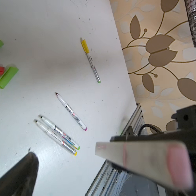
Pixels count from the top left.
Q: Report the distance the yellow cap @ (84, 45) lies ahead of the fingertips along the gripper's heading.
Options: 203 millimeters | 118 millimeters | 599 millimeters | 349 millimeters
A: 349 millimeters
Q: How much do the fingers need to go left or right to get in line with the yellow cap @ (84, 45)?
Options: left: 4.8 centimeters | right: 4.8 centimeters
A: left: 4.8 centimeters
